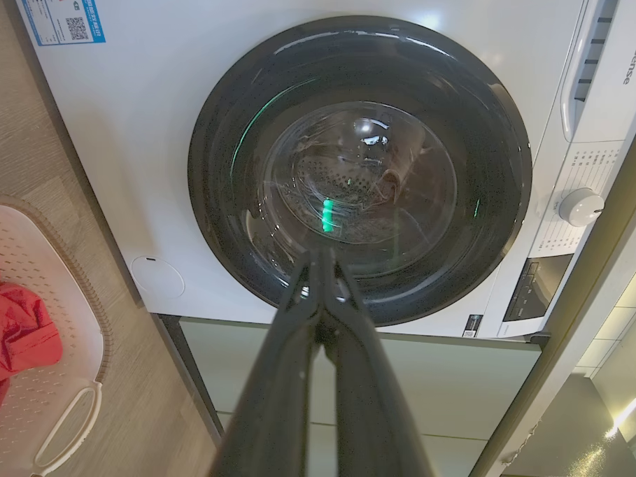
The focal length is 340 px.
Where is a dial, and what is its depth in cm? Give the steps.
Position in the image: (581, 206)
Opposite edges: (570, 223), (592, 190)
Size in the image = sqrt((592 - 570)^2 + (223 - 190)^2) = 40 px
True size ≈ 5.2 cm
Distance = focal length * true size / size in the image = 340 * 5.2 / 40 = 44.2 cm
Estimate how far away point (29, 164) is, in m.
0.488
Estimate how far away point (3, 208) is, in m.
0.327
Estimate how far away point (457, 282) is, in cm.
54.1
